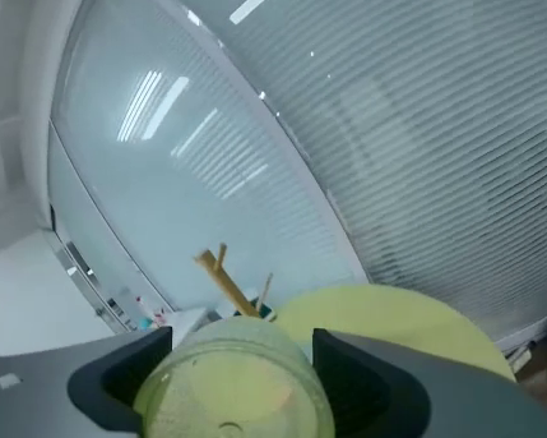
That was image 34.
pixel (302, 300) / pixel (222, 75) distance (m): 0.709
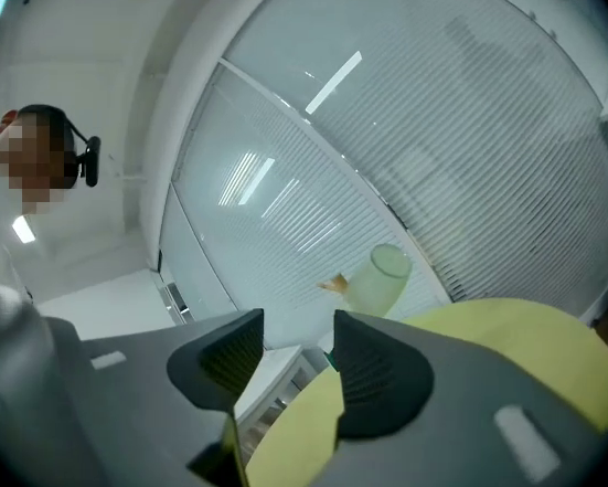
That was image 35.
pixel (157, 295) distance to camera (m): 1.995
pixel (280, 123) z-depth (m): 0.590
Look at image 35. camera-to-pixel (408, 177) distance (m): 0.438
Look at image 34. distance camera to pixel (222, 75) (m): 0.451
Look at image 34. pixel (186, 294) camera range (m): 0.902
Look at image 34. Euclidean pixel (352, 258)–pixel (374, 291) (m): 0.106
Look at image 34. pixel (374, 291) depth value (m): 0.463
